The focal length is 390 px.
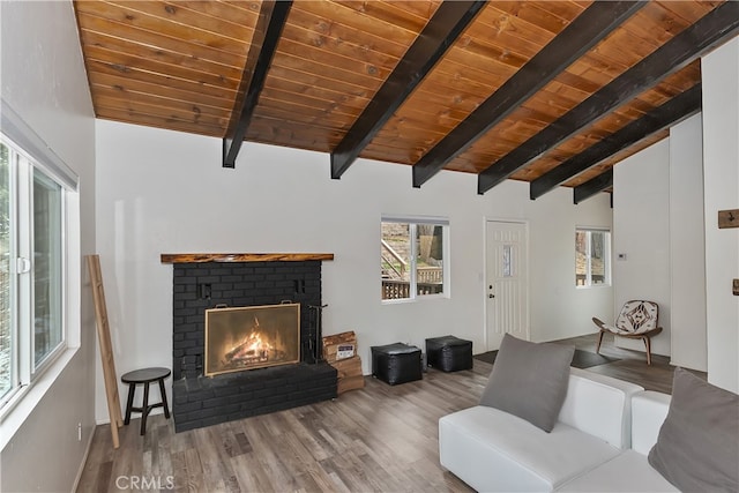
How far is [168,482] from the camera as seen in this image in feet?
8.04

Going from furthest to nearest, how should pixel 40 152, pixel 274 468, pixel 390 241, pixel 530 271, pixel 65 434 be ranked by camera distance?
pixel 530 271, pixel 390 241, pixel 274 468, pixel 65 434, pixel 40 152

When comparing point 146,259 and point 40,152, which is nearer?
point 40,152

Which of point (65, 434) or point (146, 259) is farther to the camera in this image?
point (146, 259)

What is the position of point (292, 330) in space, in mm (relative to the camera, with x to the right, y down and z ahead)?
(-789, 866, 3975)

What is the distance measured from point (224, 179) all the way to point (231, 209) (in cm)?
30

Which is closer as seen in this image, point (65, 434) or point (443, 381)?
point (65, 434)

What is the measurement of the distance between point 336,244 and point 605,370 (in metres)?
3.70

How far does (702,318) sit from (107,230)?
6.53m

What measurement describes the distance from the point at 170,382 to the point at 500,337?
4.37m

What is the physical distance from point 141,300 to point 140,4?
7.72ft

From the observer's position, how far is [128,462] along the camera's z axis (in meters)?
2.67

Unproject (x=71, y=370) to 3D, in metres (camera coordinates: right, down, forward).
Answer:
(-1.76, 0.73, 2.29)

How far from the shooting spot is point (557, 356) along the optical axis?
2.34 meters

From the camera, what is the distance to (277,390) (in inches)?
140

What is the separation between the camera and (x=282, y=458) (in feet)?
8.90

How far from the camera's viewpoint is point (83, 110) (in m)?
2.72

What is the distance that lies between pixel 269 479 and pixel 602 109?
4.12 meters

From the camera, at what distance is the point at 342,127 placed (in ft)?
12.6

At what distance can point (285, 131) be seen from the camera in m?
3.79

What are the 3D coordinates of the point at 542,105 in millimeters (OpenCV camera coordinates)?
(1711, -1396, 3834)

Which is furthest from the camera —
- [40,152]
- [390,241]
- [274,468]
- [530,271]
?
[530,271]

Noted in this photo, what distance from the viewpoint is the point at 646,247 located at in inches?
220
